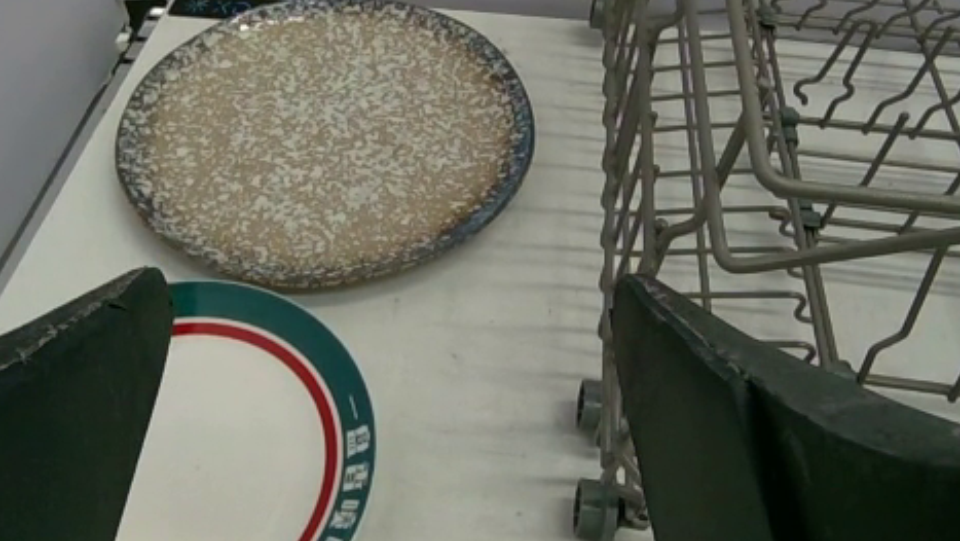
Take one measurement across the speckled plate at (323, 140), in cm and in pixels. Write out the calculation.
Real span ≈ 26.9 cm
Opposite edges: (127, 190), (523, 91)
Span in pixels = √((523 − 127)² + (190 − 91)²) = 408 px
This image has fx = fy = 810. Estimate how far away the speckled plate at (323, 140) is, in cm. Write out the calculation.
Distance from the camera = focal length × real span / span in pixels = 810 × 26.9 / 408 = 53.4 cm
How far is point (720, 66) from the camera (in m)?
0.58
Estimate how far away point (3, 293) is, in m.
0.50
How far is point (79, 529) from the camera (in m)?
0.11
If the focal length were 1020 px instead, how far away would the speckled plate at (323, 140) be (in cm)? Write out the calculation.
Distance from the camera = focal length × real span / span in pixels = 1020 × 26.9 / 408 = 67.2 cm
